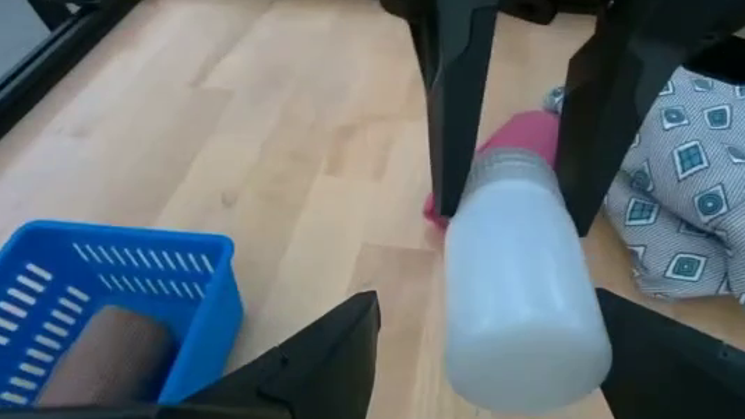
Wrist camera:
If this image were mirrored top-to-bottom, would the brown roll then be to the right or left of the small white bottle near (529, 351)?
left
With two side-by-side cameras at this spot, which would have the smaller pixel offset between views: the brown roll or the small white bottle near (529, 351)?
the brown roll
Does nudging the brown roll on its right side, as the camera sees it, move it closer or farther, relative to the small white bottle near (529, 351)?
farther
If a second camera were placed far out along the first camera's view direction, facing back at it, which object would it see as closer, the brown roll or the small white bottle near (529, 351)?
the brown roll
